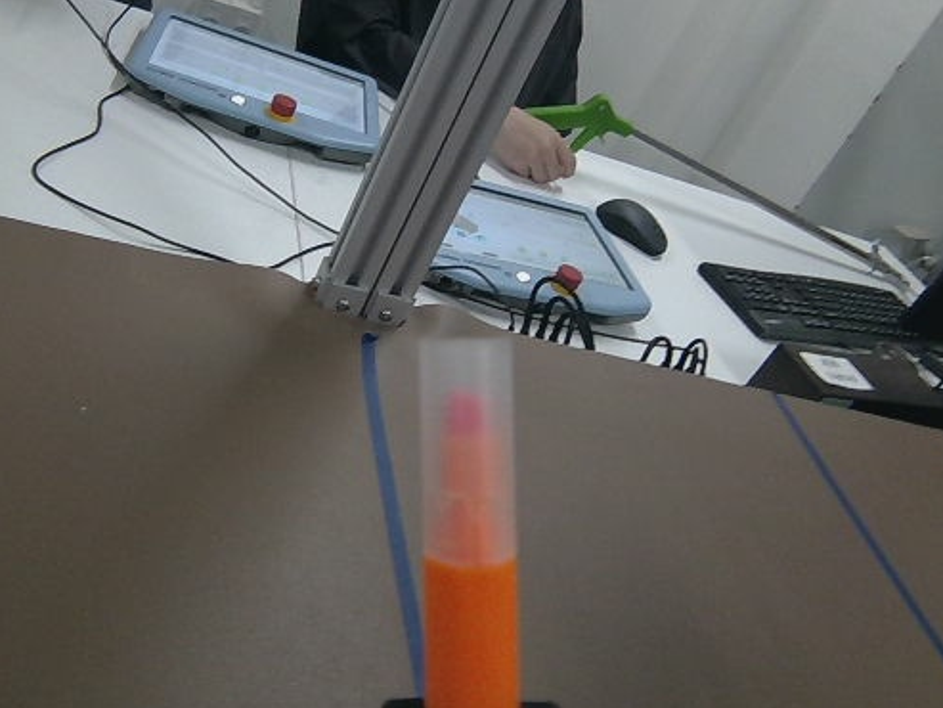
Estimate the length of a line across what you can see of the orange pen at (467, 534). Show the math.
Real size ≈ 1.4 cm
Endpoints: (426, 535), (514, 534)
Size in the image = √((514 − 426)² + (535 − 534)²) = 88 px
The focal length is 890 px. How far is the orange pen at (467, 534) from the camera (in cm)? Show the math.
Distance = focal length × real size / size in the image = 890 × 1.4 / 88 = 14.2 cm
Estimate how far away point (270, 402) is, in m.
0.523
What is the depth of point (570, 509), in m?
0.554
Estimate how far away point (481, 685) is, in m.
0.139
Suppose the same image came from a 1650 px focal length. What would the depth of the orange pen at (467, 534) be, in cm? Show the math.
Distance = focal length × real size / size in the image = 1650 × 1.4 / 88 = 26.2 cm
